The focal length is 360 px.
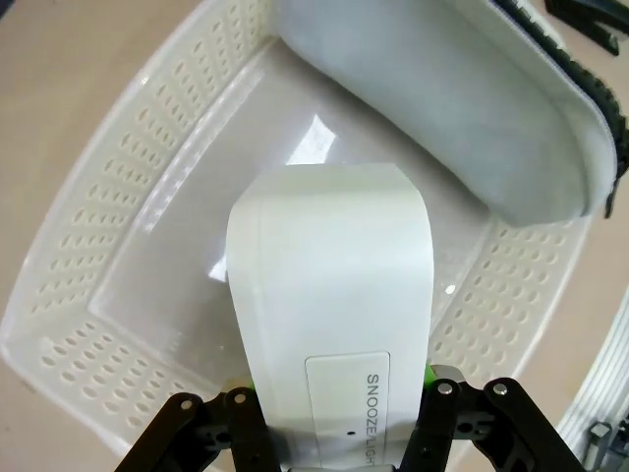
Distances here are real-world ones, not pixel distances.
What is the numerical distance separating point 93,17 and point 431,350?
312mm

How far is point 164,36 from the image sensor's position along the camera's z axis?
7.18 inches

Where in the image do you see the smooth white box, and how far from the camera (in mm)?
(329,325), 79 mm

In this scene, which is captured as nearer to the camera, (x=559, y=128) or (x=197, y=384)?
(x=559, y=128)

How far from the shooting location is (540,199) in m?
0.160

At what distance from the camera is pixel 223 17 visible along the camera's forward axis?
0.127 metres

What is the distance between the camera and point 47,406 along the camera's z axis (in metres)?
0.174

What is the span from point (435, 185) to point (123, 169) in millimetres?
177

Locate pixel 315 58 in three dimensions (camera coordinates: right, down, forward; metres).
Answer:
(0.001, -0.095, 0.168)

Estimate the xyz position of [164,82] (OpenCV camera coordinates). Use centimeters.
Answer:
(-6.0, -6.4, 12.4)

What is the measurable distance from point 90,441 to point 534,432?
251 millimetres

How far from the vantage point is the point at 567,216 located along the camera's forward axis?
154 mm

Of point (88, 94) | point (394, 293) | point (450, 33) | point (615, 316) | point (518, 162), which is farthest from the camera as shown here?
point (615, 316)

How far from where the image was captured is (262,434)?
8.5 centimetres

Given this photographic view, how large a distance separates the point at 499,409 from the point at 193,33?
0.553ft

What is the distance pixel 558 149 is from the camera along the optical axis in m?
0.137

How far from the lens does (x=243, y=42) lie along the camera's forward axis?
161 millimetres
